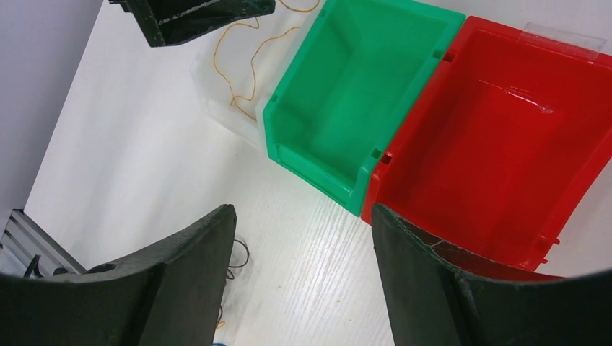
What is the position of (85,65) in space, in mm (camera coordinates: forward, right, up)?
(584, -414, 205)

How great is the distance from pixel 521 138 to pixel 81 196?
633mm

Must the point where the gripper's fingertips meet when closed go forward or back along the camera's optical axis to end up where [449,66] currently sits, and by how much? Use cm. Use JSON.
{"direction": "forward", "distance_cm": 8.2}

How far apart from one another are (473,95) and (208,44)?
346mm

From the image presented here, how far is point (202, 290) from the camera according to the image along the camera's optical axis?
0.333ft

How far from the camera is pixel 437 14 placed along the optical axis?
0.241 metres

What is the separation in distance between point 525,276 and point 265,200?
323 millimetres

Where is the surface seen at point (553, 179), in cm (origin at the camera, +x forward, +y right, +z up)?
(22.0, 17.7, -0.4)

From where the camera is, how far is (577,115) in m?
0.239

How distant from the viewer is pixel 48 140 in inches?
24.87

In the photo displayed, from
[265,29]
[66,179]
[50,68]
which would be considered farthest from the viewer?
[50,68]

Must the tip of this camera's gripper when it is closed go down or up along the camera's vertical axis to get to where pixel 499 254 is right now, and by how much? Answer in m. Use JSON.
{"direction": "down", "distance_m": 0.050}

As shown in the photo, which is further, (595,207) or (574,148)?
(595,207)

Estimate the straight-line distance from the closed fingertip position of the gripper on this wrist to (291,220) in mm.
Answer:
209

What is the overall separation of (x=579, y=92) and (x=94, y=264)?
2.069ft

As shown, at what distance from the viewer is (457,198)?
0.285m

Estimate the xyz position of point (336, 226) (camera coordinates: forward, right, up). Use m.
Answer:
(0.332, 0.034, -0.056)

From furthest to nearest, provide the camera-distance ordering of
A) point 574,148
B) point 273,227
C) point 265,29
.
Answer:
1. point 265,29
2. point 273,227
3. point 574,148

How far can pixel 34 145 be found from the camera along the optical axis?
0.617 m

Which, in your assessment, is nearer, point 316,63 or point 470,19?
point 470,19

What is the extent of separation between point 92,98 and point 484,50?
0.616m

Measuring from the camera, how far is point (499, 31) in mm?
219

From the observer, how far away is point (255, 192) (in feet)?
1.250

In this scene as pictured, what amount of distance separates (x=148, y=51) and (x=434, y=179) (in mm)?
484

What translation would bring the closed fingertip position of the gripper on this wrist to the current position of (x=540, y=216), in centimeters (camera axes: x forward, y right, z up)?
(5.9, 16.0, -1.2)

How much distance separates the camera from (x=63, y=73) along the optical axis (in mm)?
614

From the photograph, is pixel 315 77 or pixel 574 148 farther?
pixel 315 77
